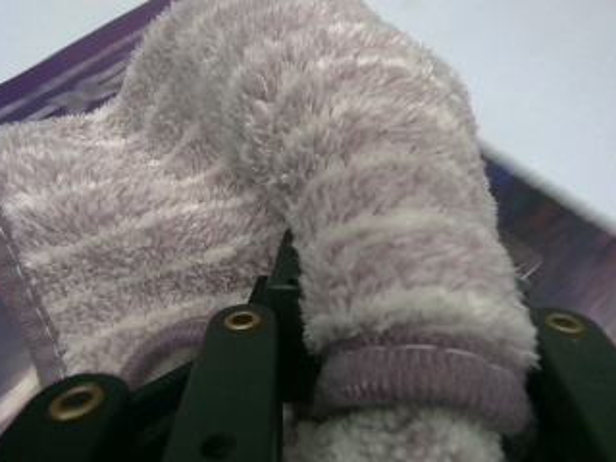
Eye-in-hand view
which farther the striped cloth seen at x=314, y=193 or the magazine seen at x=605, y=260:
The magazine.
which farther the surface at x=601, y=29 or the surface at x=615, y=364:
The surface at x=601, y=29.
which farther the surface at x=31, y=77 or the surface at x=118, y=283:
The surface at x=31, y=77.
which farther the surface at x=8, y=58 or the surface at x=570, y=62:
The surface at x=8, y=58.
